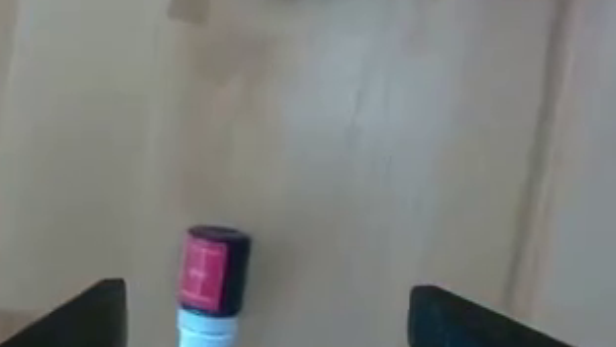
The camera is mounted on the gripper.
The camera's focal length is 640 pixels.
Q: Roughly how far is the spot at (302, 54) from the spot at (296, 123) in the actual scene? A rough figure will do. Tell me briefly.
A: About 0.02 m apart.
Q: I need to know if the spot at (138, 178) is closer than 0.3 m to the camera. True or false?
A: True
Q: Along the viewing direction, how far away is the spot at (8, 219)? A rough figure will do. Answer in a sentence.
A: I'd estimate 0.18 m.
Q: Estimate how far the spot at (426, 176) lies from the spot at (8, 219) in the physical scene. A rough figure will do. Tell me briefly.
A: Roughly 0.13 m in a straight line.
